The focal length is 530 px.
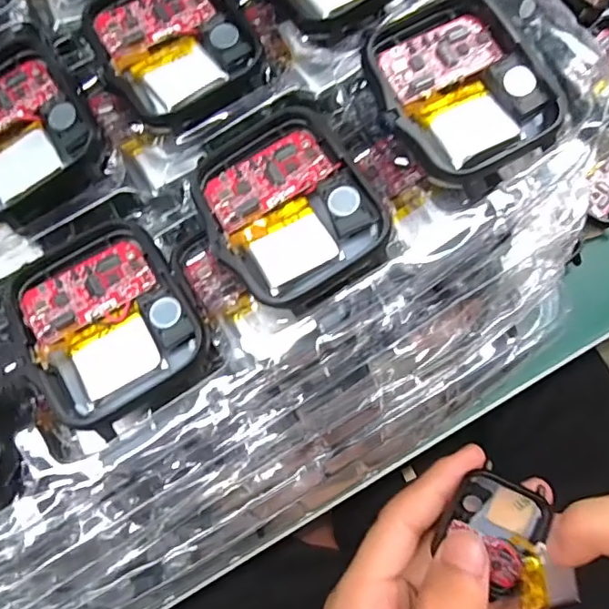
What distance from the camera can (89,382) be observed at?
0.118 metres

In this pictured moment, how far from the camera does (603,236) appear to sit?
0.753 ft

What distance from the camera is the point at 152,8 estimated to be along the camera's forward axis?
0.459ft

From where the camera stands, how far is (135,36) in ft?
0.450

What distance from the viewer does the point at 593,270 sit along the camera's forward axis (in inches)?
8.92

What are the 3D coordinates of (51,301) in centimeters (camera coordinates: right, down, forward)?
(-5.9, -0.1, 12.2)

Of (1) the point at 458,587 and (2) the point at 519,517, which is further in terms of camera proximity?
(2) the point at 519,517

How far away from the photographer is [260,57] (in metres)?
0.136

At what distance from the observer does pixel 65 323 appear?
12.1 cm

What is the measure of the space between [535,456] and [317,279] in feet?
1.455

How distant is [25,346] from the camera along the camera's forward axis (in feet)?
0.384

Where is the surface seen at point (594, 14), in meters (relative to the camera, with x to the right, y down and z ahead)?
(0.122, -0.122, 0.224)

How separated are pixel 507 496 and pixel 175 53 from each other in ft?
0.653

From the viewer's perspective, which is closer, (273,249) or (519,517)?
(273,249)

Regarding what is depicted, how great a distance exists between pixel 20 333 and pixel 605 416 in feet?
1.769

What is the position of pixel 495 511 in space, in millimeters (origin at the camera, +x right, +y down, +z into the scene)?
(78, 84, 214)

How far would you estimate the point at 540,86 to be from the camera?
4.99 inches

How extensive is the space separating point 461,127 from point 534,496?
0.154m

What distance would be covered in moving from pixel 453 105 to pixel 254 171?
5.1 cm

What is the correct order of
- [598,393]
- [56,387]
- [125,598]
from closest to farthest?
[56,387]
[125,598]
[598,393]

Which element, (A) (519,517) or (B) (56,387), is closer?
(B) (56,387)

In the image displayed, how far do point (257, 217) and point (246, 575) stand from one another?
374 mm

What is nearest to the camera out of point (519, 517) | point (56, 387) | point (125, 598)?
point (56, 387)
